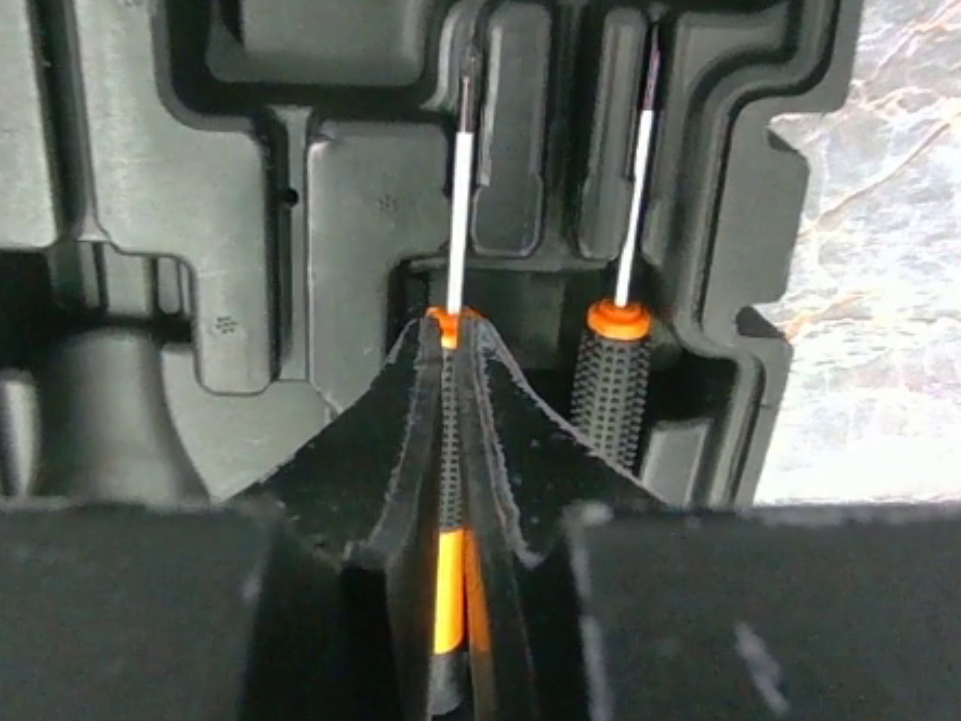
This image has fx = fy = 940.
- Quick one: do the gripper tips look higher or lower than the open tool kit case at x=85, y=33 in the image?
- lower
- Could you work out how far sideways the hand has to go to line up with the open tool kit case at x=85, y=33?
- 5.6 cm to the left
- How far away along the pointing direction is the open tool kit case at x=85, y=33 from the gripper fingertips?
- about 3.2 cm
